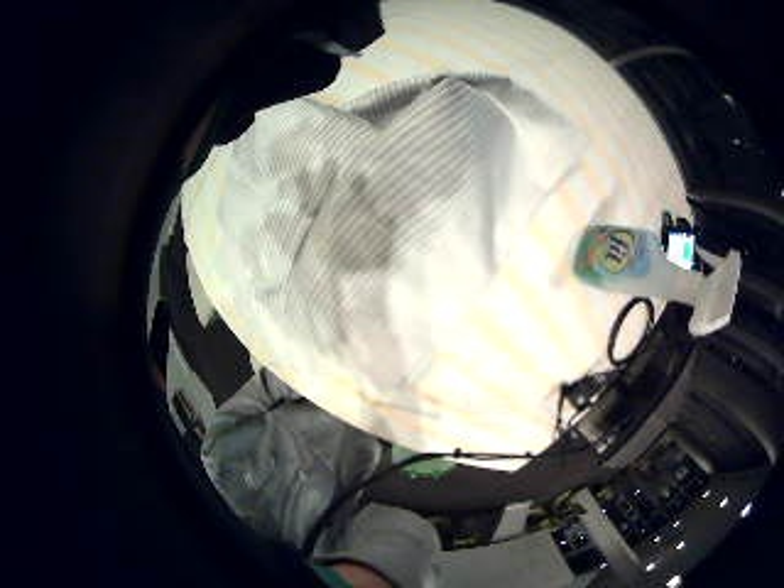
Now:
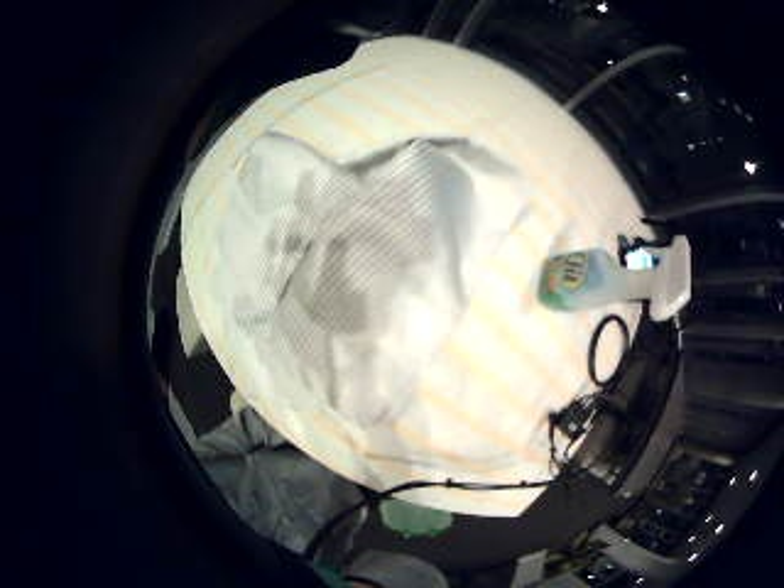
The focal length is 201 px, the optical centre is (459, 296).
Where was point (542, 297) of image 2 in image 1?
[579, 271]
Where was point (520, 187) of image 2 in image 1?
[568, 141]
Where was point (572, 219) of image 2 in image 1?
[619, 185]
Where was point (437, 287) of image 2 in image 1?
[466, 249]
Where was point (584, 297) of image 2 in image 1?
[624, 282]
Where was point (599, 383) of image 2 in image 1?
[614, 361]
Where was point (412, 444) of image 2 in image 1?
[429, 403]
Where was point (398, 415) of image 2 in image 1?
[417, 377]
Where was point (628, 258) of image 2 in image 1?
[670, 238]
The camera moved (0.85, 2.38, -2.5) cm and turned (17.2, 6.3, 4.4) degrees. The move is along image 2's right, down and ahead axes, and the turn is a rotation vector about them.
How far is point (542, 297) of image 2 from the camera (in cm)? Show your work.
Match in image 1: (579, 271)
Lens distortion: too large to triangulate
Estimated depth: about 27.8 cm
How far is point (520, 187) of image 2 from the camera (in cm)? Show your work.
Match in image 1: (568, 141)
Lens distortion: too large to triangulate
Estimated depth: about 26.3 cm
